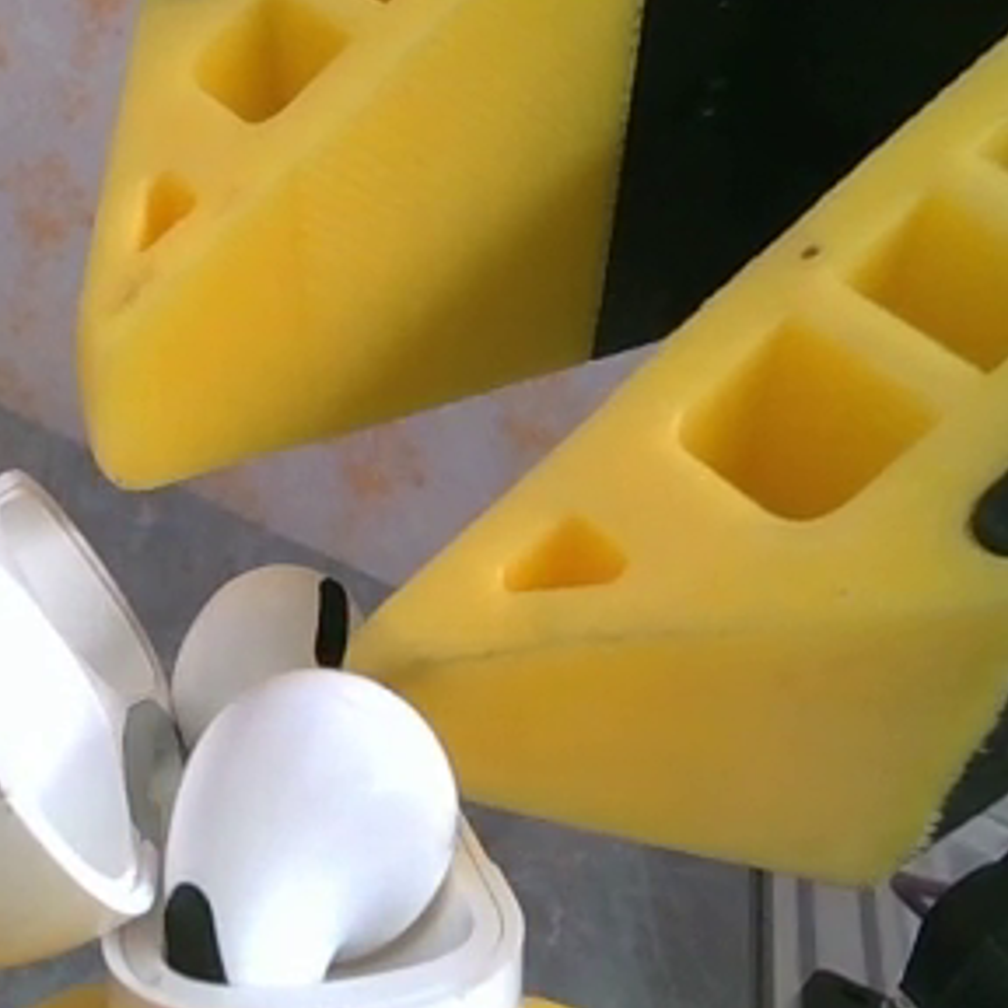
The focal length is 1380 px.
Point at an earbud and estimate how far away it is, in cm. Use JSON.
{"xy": [306, 827], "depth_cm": 6.7}
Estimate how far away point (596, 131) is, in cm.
11.7
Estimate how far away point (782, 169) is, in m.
0.138
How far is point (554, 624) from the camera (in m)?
0.076
